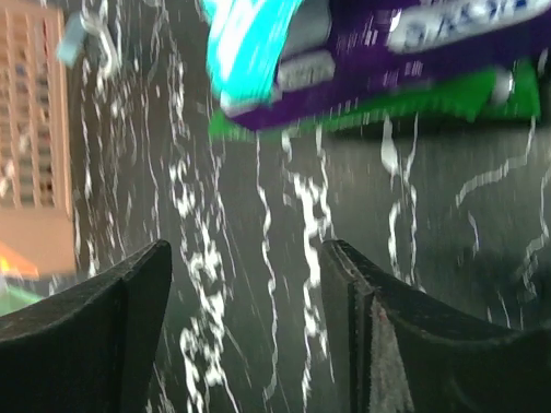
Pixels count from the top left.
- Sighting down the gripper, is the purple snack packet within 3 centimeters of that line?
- no
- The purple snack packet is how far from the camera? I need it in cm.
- 12.7 centimeters
